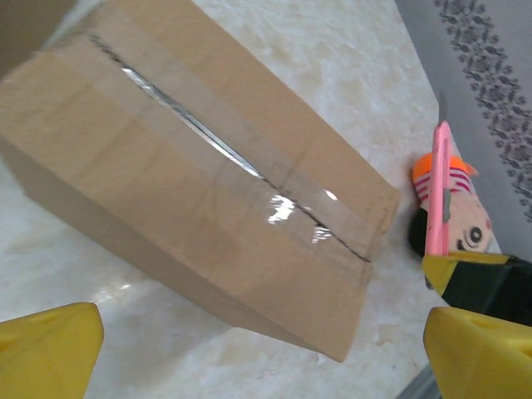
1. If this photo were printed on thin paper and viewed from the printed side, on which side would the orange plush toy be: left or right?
right
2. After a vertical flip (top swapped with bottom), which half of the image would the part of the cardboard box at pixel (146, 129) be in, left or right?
left
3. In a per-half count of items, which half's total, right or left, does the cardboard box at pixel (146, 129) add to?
left
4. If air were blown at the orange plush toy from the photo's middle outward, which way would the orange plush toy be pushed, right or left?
right
